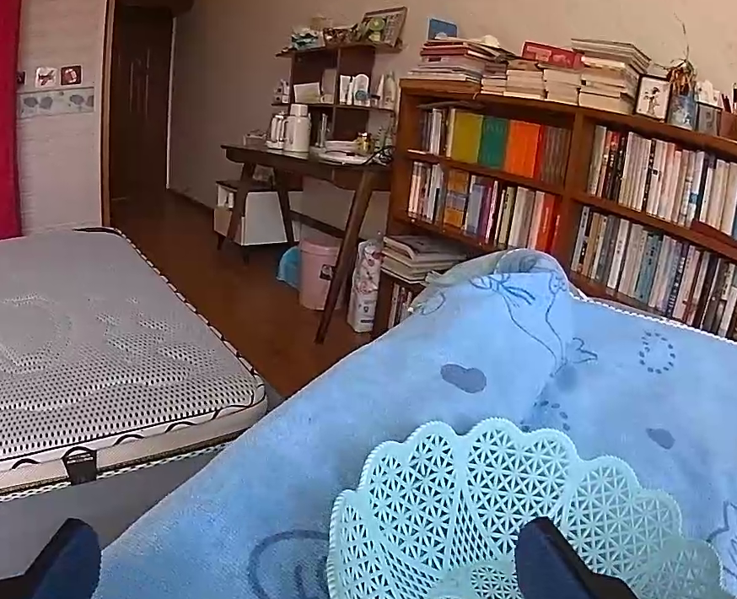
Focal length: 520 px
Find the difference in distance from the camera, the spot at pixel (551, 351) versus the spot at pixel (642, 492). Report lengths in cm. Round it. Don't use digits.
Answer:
Seventeen centimetres
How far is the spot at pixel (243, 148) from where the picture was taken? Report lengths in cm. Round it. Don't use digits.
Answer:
Two hundred seventy-three centimetres
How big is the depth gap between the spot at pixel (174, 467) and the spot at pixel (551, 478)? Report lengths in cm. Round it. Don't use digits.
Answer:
Sixty-five centimetres
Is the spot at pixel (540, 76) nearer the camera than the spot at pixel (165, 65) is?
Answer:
Yep
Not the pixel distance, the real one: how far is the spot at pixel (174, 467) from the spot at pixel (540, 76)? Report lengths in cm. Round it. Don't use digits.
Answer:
One hundred fifty centimetres
